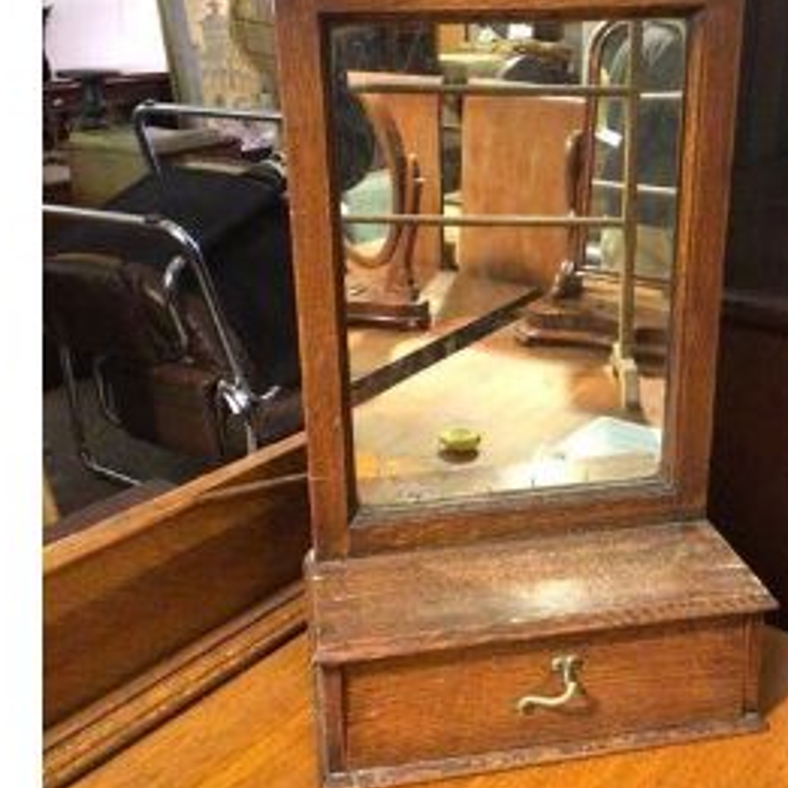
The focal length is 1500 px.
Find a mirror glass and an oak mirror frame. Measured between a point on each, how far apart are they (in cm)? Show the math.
Mirror glass: pixel (505, 249), depth ~ 112.0 cm
Oak mirror frame: pixel (689, 246), depth ~ 104.8 cm
Difference in the image plane ~ 12.7 cm
Depth difference = 112.0 - 104.8 = 7.2 cm
Distance = sqrt(difference in the image plane**2 + depth difference**2) = sqrt(12.7**2 + 7.2**2) = 14.6 cm
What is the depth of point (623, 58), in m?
1.047
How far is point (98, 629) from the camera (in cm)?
106.0
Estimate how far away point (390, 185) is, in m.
1.049
